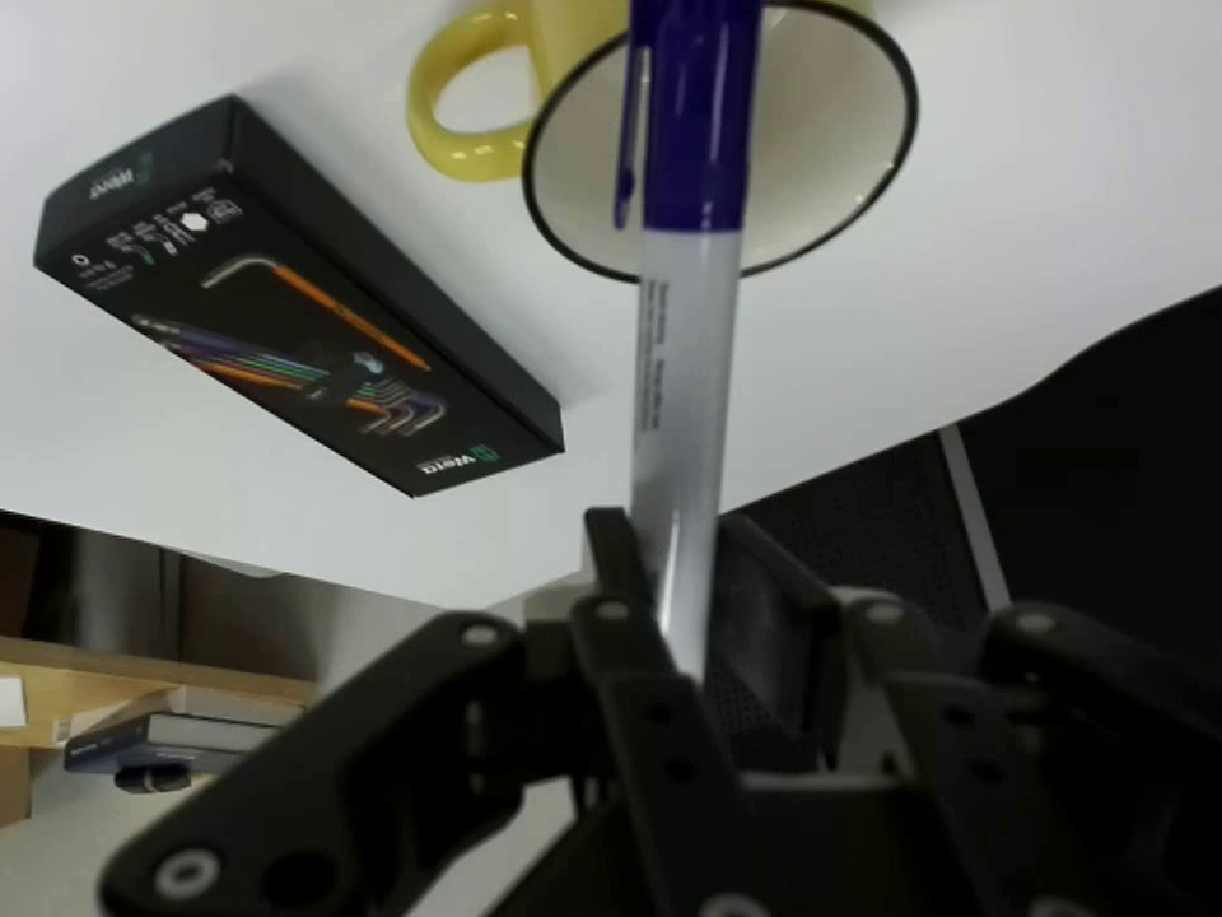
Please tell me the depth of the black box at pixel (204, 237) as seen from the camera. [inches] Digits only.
13
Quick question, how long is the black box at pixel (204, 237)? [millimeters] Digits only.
252
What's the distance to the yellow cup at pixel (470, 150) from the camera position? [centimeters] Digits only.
25
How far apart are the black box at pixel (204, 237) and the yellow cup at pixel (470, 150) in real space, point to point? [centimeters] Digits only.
13
